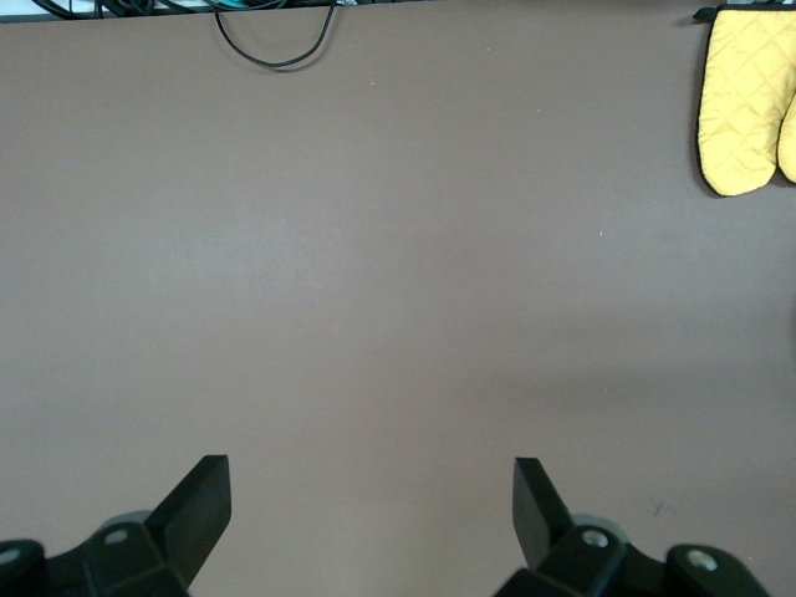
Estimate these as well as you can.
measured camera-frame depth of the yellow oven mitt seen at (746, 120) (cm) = 60.1
